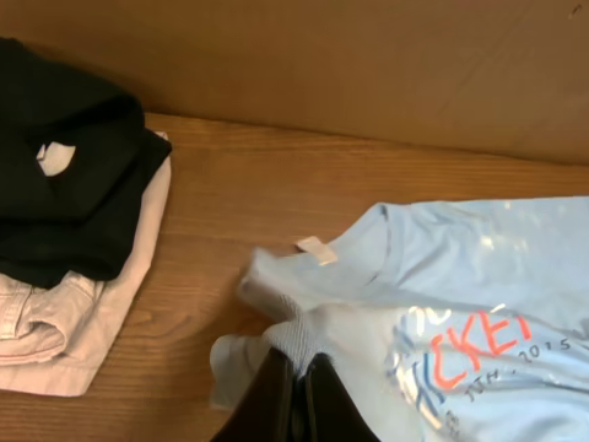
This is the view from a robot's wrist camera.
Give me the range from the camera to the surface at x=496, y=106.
About 46.7cm.
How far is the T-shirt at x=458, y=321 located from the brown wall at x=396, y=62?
About 28.3cm.
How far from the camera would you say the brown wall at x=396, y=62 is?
About 41.0cm.
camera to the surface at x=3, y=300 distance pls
About 32.3cm.
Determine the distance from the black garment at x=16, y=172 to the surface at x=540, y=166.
About 63.1cm.
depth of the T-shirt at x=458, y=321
About 43.0cm.
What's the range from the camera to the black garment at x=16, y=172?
About 29.9cm.
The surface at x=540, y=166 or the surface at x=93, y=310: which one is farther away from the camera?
The surface at x=540, y=166.
